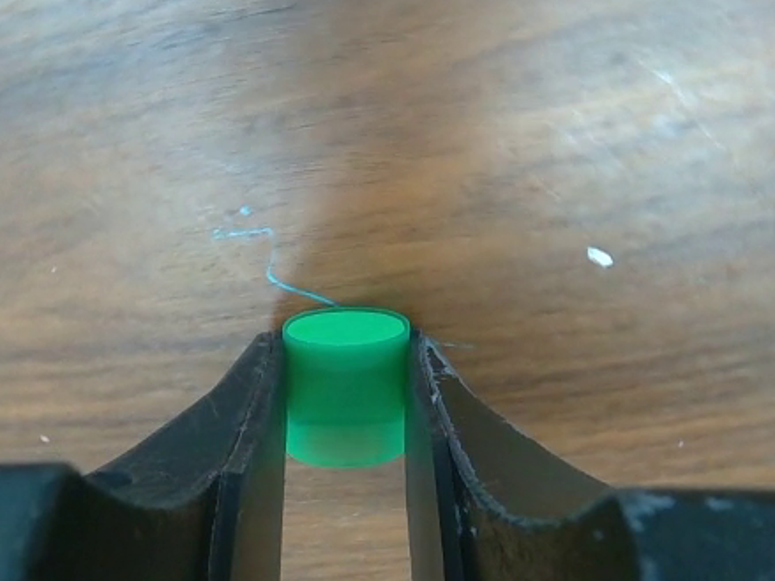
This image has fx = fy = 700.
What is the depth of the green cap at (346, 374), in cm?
14.5
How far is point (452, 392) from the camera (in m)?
0.11
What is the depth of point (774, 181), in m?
0.13
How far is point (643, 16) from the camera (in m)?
0.12
